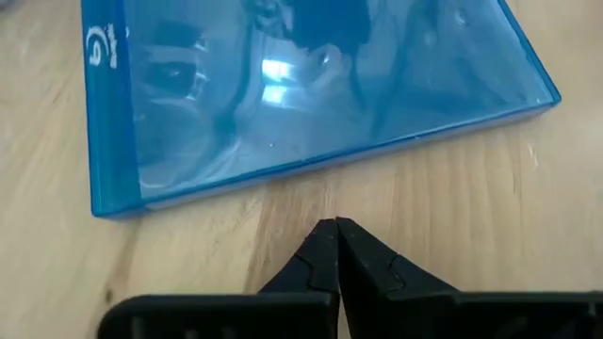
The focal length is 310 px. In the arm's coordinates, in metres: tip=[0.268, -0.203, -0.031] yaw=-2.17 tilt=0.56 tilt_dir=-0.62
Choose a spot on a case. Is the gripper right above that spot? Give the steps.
Case: at (250, 90)
Going straight down, the gripper lands at: (332, 226)
Error right in the image ≈ -0.031 m
Error up in the image ≈ 0.053 m
Image right, in the arm's axes = (cos(yaw), sin(yaw)) = (cos(-2.17), sin(-2.17)) = (-0.564, -0.826)
Image up, in the arm's axes = (-sin(yaw), cos(yaw)) = (0.826, -0.564)
Move = error right × image right + error up × image up = -0.031 × (-0.564, -0.826) + 0.053 × (0.826, -0.564) = (0.061, -0.004) m
New position = tip + move = (0.268, -0.203) + (0.061, -0.004) = (0.329, -0.207) m
Distance to move = √(0.061² + (-0.004)²) = 0.061 m
Lined up (within 0.02 m)? 0.061 ≥ 0.02, so no
